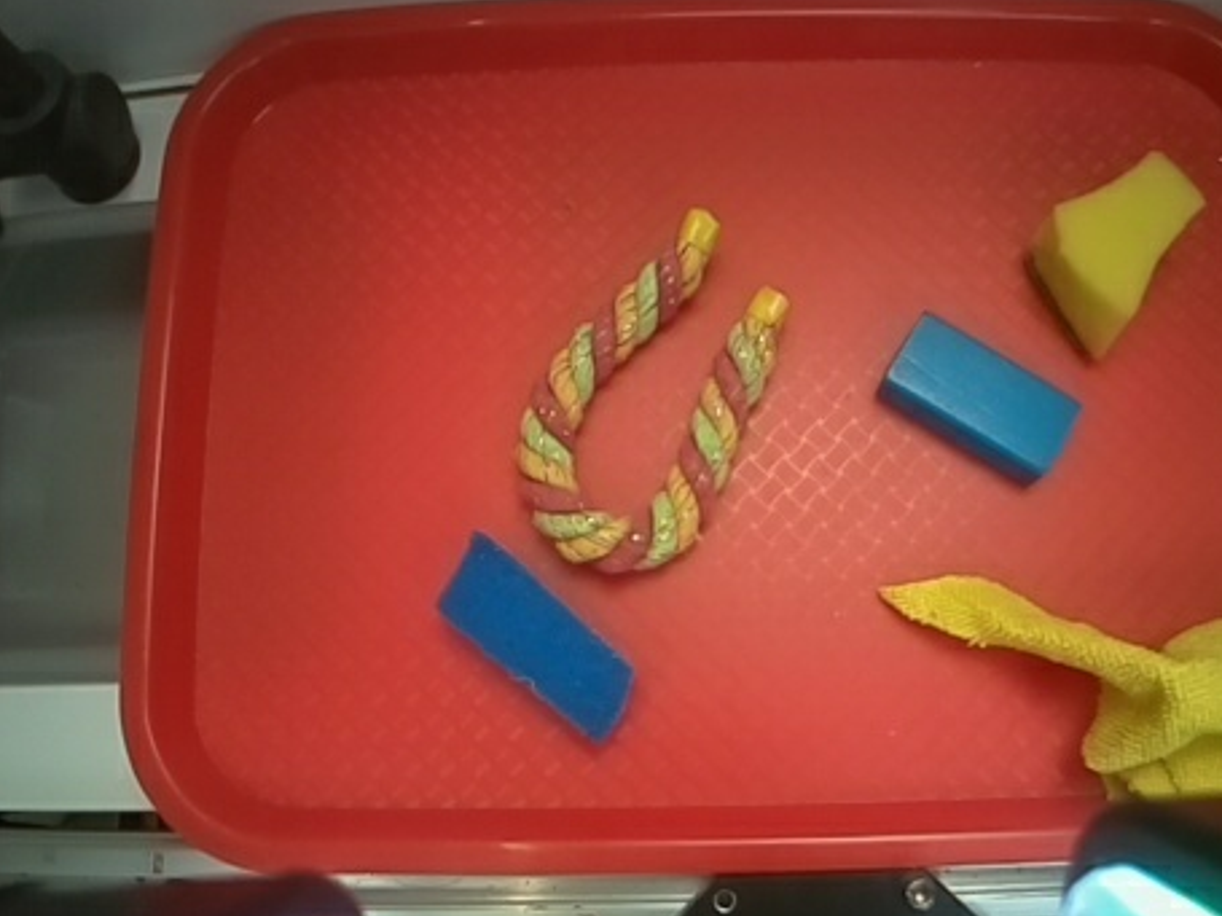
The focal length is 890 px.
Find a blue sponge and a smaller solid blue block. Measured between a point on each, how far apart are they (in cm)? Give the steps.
Blue sponge: at (535, 635), depth: about 26.4 cm
Smaller solid blue block: at (978, 398), depth: about 28.0 cm
Gap in the image plane: about 15.5 cm
Depth gap = 28.0 - 26.4 = 1.6 cm
Total distance = sqrt(gap in the image plane^2 + depth gap^2) = sqrt(15.5^2 + 1.6^2) = 15.6 cm
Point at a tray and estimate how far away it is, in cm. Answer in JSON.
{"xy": [997, 135], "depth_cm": 30.1}
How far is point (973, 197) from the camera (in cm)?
29.9
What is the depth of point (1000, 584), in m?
0.284
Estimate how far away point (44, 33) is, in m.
0.287
